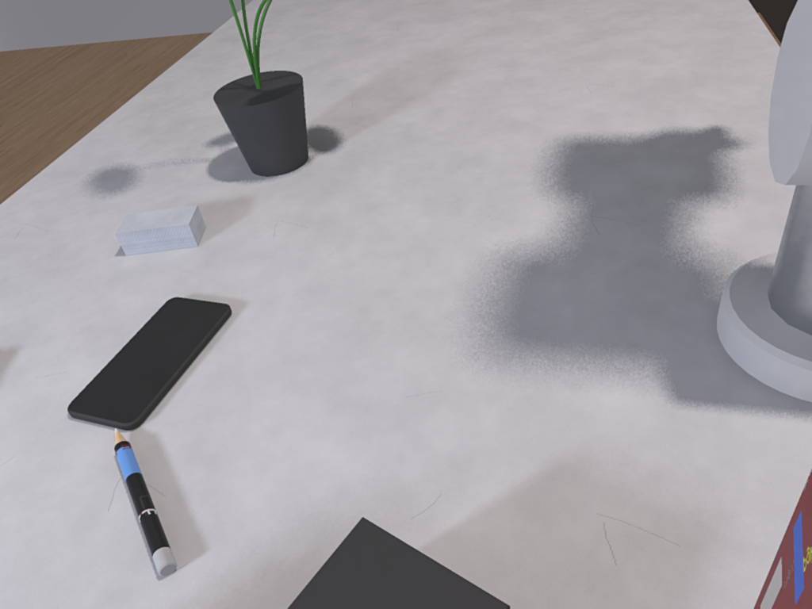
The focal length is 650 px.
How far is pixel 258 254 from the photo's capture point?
0.671 metres

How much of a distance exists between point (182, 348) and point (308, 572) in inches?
9.71

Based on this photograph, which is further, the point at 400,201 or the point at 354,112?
the point at 354,112

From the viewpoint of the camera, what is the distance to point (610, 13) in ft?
3.611

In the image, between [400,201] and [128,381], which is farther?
[400,201]

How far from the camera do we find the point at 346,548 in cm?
33.4

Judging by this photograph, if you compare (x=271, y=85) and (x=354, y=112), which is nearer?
(x=271, y=85)

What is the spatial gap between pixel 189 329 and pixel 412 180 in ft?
1.018

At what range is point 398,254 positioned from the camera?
2.090ft

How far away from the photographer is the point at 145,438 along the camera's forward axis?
49.5 cm

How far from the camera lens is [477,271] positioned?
1.961 ft

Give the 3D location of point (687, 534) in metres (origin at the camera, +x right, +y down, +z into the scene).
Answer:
(0.163, 0.133, 0.377)

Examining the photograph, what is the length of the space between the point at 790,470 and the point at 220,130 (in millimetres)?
822

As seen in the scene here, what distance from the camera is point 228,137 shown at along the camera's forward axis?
91.8cm

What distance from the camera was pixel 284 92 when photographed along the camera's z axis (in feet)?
2.457

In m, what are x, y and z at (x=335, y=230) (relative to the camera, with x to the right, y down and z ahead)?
(-0.075, -0.078, 0.688)

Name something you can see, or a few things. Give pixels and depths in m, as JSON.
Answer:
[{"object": "block", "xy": [161, 231], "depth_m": 0.687}, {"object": "phone", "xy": [149, 364], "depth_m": 0.548}]

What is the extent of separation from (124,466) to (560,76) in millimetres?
760
